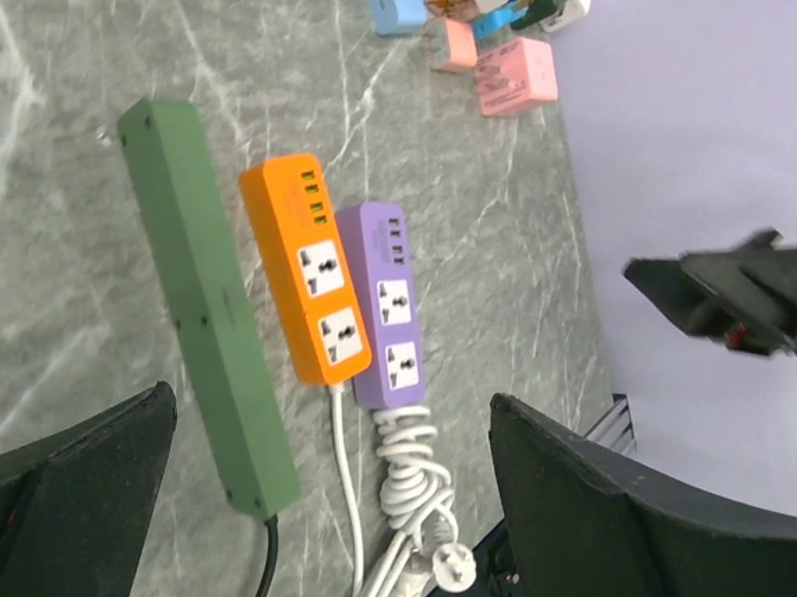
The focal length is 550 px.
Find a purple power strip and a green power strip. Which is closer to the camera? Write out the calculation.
Purple power strip: pixel (371, 226), depth ≈ 41.3 cm
Green power strip: pixel (161, 131), depth ≈ 28.8 cm
Depths: 28.8 < 41.3
Closer to the camera: green power strip
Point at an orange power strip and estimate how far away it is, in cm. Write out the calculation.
Location: (285, 189)
Opposite edges: (274, 157), (341, 381)
Apparent size = √((341 - 274)² + (381 - 157)²) = 234 px
True size ≈ 15.7 cm
Depth = focal length · true size / apparent size = 550 · 15.7 / 234 = 36.9 cm
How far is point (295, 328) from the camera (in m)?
0.381
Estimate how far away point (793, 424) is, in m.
0.669
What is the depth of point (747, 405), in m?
0.697
